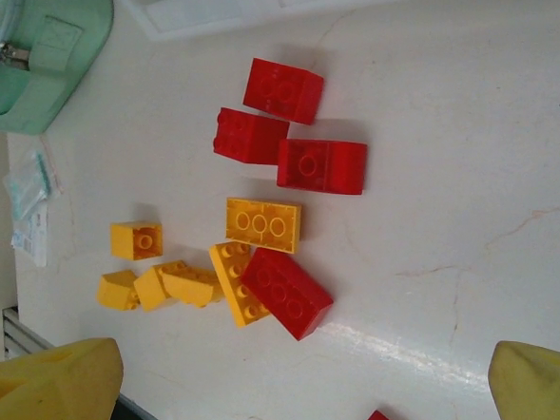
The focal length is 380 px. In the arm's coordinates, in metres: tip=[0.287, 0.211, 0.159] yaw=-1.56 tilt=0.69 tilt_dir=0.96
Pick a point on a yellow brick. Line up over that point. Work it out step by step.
Yellow brick: pixel (262, 224)
Spot straight below the gripper: (446, 266)
Offset right in the image ≈ -0.122 m
Offset up in the image ≈ 0.019 m
Image right, in the arm's axes = (cos(yaw), sin(yaw)) = (cos(-1.56), sin(-1.56)) = (0.011, -1.000)
Image up, in the arm's axes = (-sin(yaw), cos(yaw)) = (1.000, 0.011)
Move = offset right · image right + offset up · image up = -0.122 · (0.011, -1.000) + 0.019 · (1.000, 0.011) = (0.018, 0.122) m
New position = tip + move = (0.287, 0.211) + (0.018, 0.122) = (0.305, 0.333) m
Distance to move = √(0.018² + 0.122²) = 0.123 m
Lined up to begin with (within 0.02 m)? 0.123 ≥ 0.02, so no
